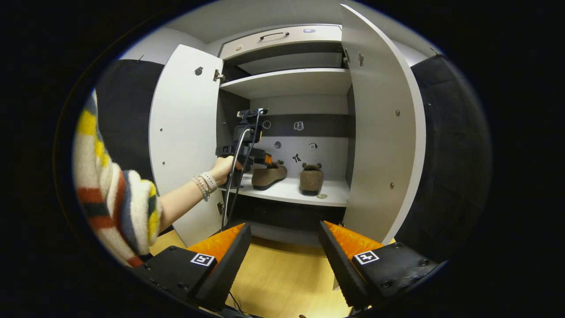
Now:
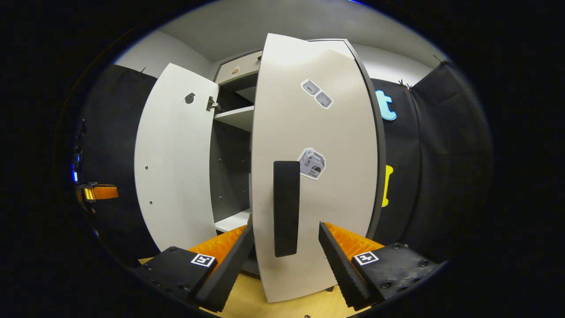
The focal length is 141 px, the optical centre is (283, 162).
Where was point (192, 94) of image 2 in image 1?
[201, 68]
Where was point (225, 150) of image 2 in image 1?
[228, 116]
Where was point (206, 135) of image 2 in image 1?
[213, 101]
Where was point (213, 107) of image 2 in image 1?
[219, 78]
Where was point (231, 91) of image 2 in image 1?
[234, 65]
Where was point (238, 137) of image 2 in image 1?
[239, 104]
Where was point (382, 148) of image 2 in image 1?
moved
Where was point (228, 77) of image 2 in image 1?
[232, 53]
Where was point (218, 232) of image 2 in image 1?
[223, 192]
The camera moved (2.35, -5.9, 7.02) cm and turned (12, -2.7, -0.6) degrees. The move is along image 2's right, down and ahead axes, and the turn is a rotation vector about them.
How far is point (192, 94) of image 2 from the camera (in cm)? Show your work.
Same point in image 1: (201, 68)
Lens distortion: too large to triangulate
Depth: about 33.7 cm
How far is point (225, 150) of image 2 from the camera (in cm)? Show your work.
Same point in image 1: (228, 116)
Lens distortion: too large to triangulate
Depth: about 53.2 cm
